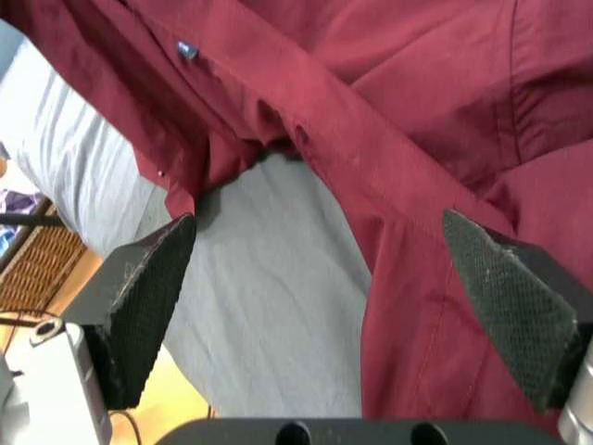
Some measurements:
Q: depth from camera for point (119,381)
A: 7.1 centimetres
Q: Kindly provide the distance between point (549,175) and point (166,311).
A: 17.9 centimetres
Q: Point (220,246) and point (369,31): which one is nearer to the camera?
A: point (369,31)
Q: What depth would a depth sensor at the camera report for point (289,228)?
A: 24.2 centimetres
